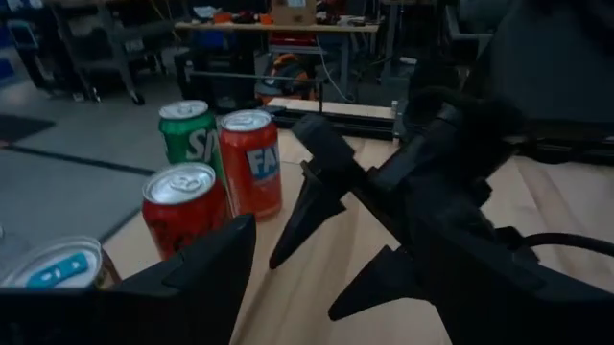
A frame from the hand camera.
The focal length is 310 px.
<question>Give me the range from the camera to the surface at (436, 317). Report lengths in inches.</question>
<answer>About 12.6 in.</answer>
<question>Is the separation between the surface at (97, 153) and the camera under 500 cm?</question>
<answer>Yes.</answer>
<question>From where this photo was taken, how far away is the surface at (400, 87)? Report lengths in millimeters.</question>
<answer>About 3435 mm.</answer>
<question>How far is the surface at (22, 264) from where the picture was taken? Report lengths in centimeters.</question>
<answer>About 15.8 cm.</answer>
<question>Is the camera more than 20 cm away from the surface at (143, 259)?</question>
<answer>Yes.</answer>
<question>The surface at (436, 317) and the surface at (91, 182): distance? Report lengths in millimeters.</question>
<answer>About 2457 mm.</answer>
